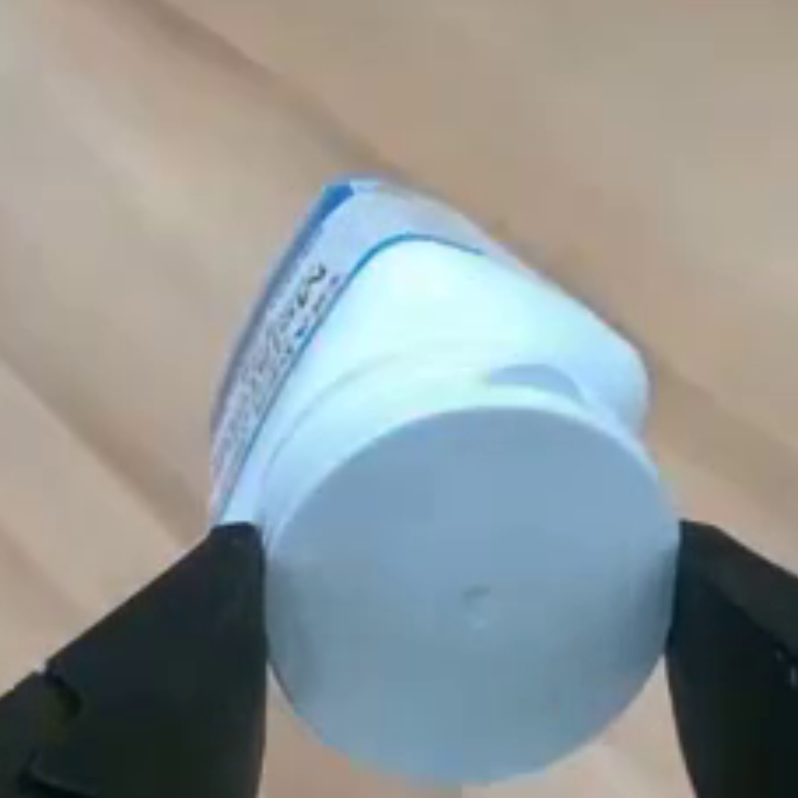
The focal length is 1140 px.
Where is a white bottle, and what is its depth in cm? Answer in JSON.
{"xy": [435, 470], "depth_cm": 9.9}
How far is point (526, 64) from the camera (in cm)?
34.3
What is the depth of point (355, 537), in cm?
10.0
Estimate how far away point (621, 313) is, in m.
0.32
